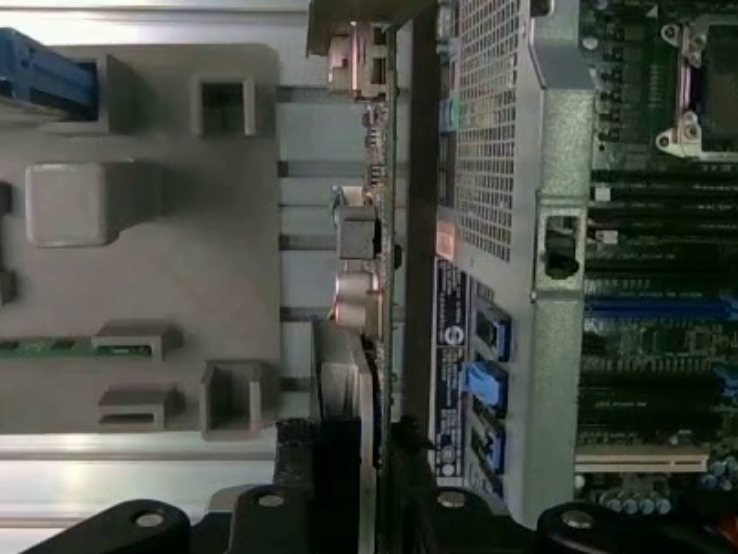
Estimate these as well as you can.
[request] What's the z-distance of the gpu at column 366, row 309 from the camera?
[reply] 6.1 in.
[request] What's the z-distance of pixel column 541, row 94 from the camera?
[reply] 8.8 in.
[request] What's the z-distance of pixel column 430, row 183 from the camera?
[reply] 14.8 in.
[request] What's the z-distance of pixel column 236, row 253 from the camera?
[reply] 15.1 in.
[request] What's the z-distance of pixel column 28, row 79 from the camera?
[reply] 9.7 in.
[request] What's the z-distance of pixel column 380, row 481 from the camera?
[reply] 5.3 in.
